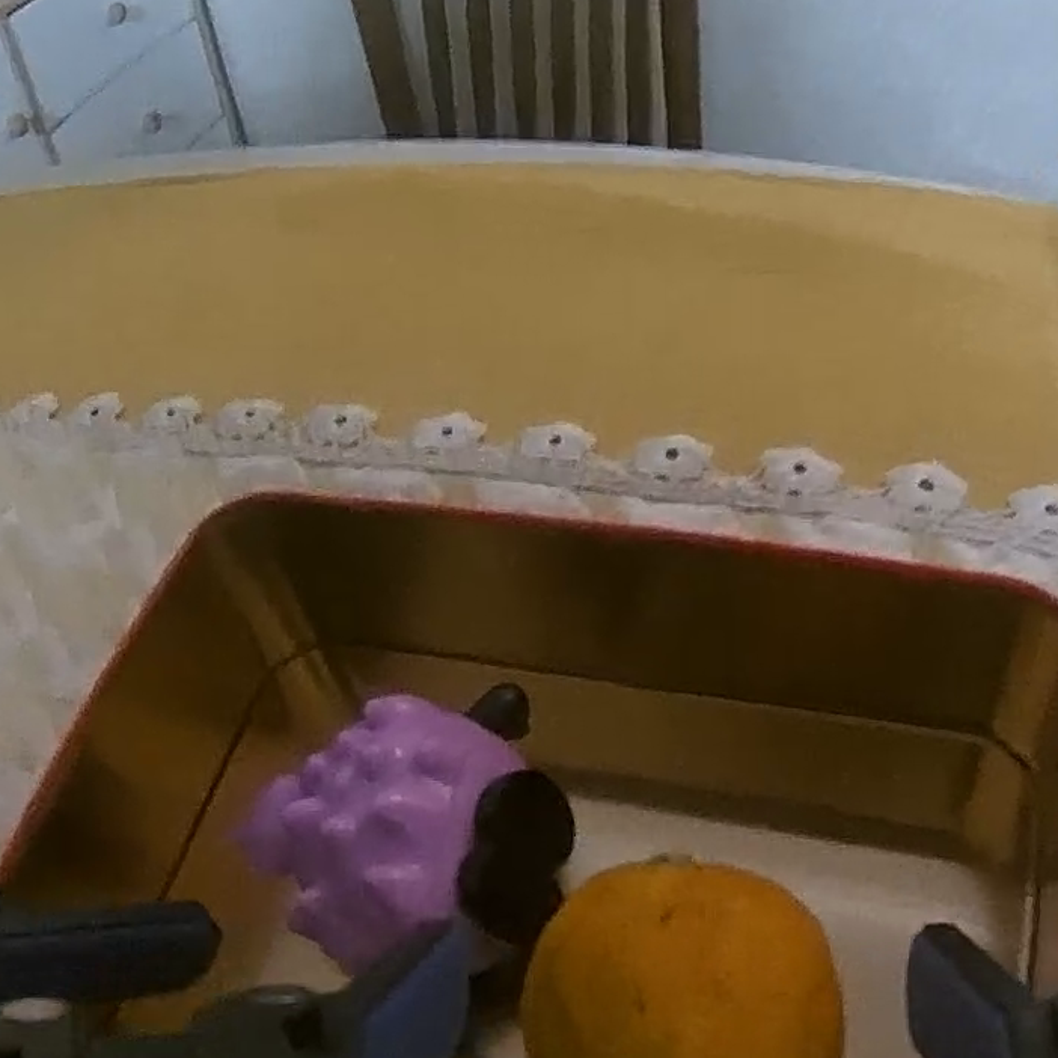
The purple toy: how wide? Measure in millimeters.
Around 50 mm, I'd say.
Tell me how far into the scene the purple toy sits, measured from the camera. Measure in millimeters.
The camera is 187 mm from the purple toy.
